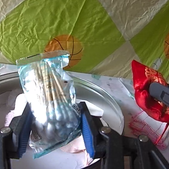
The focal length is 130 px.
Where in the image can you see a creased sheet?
(51, 12)

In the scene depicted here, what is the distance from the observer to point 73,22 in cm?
41.4

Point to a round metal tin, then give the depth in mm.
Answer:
(110, 103), 257 mm

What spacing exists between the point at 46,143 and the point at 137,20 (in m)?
0.527

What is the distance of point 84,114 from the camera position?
0.338 ft

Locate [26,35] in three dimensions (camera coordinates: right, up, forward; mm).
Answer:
(-206, 176, 407)

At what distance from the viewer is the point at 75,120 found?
102 mm

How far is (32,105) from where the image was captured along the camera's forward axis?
10.3cm

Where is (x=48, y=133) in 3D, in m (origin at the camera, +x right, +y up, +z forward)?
(-0.027, -0.039, 0.093)

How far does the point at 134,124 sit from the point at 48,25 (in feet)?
1.321

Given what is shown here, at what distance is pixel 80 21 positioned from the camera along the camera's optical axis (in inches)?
16.39

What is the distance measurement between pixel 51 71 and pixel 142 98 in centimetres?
10.8

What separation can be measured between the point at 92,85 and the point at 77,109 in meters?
0.189

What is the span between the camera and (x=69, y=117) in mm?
100

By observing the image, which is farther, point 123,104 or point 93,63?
point 93,63

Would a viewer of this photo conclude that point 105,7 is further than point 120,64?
No

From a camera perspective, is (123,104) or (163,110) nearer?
(163,110)

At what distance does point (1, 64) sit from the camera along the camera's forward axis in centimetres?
45.1

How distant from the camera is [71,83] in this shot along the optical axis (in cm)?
12.8
